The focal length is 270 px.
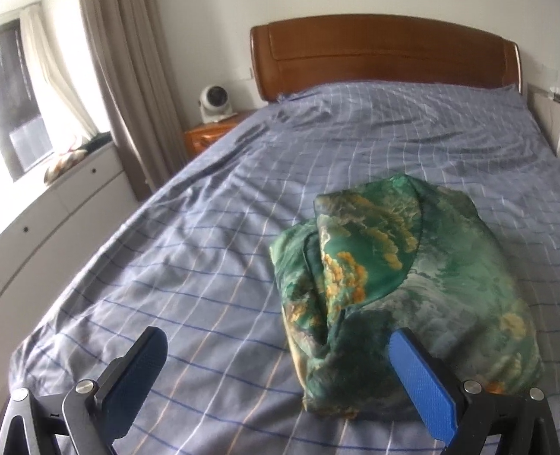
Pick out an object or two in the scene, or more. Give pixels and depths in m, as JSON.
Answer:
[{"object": "polished wooden headboard", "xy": [383, 54], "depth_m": 1.294}, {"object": "green garment", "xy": [400, 287], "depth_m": 0.195}, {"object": "beige curtain", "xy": [124, 76], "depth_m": 1.361}, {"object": "small white fan", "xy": [212, 103], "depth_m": 1.717}, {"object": "blue-grey checked bedsheet", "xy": [193, 270], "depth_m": 0.425}]

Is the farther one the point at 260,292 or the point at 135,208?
the point at 135,208

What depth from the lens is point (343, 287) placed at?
223 millimetres

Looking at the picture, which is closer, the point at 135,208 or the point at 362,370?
the point at 362,370

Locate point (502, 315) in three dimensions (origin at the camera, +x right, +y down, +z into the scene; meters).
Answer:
(0.192, 0.069, 0.160)

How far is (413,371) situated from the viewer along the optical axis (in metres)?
0.082

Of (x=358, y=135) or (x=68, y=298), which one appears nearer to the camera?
(x=68, y=298)

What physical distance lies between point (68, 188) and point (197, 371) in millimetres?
1558

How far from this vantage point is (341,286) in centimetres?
22.3

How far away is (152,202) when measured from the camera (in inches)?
27.49

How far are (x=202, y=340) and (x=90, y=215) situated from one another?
5.119 feet

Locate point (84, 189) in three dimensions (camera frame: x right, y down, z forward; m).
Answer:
(-1.209, -0.271, 1.329)

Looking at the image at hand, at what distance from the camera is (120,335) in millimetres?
321

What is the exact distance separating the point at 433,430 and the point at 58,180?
1751 mm

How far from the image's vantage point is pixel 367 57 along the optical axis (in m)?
1.335

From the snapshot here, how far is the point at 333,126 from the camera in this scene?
952mm

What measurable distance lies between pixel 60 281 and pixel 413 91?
2.272 m

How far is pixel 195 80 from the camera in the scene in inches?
72.10
